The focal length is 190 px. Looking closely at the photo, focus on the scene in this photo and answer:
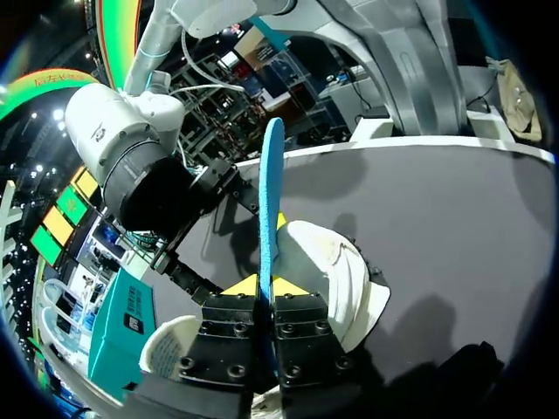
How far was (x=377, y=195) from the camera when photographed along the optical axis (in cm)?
23.8

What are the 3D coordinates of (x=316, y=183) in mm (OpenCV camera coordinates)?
(85, -48, 350)

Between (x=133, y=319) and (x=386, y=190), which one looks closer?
(x=386, y=190)

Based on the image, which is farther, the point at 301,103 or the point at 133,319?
the point at 301,103

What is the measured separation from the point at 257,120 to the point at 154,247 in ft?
8.555

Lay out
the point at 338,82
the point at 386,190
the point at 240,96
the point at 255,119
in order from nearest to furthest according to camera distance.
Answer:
the point at 386,190
the point at 338,82
the point at 240,96
the point at 255,119

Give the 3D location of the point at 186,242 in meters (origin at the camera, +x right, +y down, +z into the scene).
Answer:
(-0.295, 0.116, 0.579)

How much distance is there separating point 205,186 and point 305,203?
8.16 inches

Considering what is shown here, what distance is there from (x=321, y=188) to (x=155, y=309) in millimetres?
555

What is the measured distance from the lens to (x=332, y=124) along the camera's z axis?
2012 millimetres

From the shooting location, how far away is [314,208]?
30.8 centimetres

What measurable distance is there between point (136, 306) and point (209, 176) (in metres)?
0.475

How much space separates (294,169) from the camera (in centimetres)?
44.3

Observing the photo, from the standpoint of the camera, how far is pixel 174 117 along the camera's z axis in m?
0.245

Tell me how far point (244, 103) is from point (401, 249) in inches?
107.54

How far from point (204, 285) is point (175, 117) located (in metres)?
0.258

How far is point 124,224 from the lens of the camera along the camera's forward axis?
98 millimetres

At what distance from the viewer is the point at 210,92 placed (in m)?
1.985

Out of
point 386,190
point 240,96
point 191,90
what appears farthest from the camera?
point 240,96

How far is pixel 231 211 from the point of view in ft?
1.650

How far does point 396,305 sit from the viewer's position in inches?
5.15

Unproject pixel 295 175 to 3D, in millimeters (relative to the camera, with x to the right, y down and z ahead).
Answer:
(53, -75, 420)

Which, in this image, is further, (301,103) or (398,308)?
(301,103)
